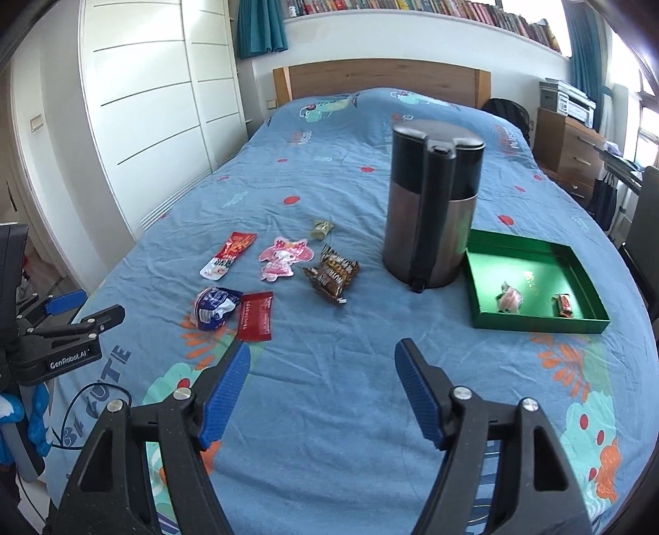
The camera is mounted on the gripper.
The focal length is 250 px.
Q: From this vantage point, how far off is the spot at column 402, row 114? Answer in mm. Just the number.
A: 992
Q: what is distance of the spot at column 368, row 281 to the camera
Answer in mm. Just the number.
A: 395
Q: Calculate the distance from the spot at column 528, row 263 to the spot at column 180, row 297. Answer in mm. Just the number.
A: 677
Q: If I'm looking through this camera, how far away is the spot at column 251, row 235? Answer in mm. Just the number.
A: 524
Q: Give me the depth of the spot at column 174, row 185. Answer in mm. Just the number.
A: 1117
